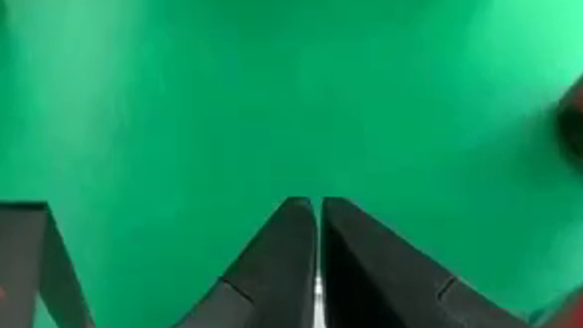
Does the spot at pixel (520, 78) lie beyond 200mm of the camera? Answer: yep
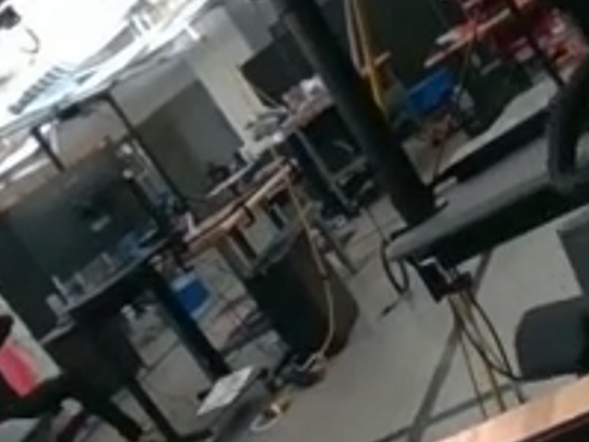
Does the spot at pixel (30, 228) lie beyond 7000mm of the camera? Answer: nope
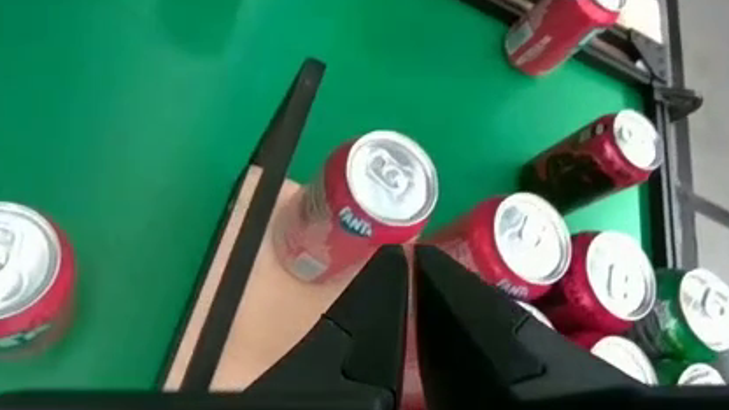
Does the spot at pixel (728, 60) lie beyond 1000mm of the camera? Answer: yep
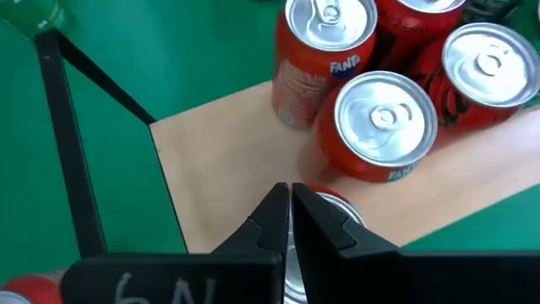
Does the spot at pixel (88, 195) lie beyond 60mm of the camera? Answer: yep
